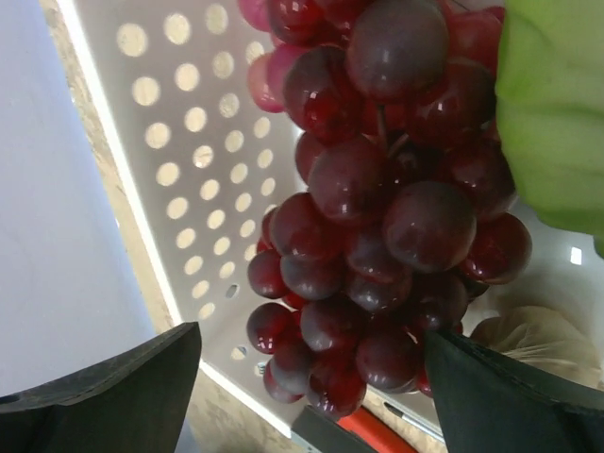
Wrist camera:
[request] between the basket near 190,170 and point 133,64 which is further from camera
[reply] The basket near 190,170.
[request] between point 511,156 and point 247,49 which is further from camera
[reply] Point 247,49.
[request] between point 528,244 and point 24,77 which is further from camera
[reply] Point 24,77.
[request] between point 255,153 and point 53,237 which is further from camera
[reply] Point 53,237.
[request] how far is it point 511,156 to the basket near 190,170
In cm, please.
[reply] 11.2 centimeters.
